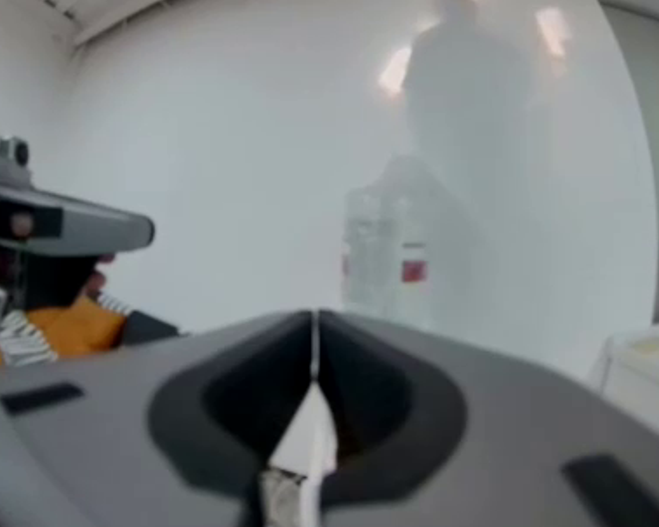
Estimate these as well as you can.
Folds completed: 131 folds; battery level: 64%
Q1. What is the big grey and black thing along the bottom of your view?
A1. My own gripper

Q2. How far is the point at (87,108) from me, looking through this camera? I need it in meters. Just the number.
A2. 1.376

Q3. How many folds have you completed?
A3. I have completed 131 folds.

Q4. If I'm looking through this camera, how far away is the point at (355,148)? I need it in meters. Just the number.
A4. 0.906

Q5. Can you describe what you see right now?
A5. My grey and black gripper is in the foreground before a glossy white surface, with something clear with red markings ahead and part of a person and another device on the left.

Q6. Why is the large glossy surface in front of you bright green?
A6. It's not green; it's white.

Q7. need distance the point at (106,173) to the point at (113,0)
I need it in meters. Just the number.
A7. 1.674

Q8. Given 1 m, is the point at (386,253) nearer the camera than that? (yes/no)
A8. Yes.

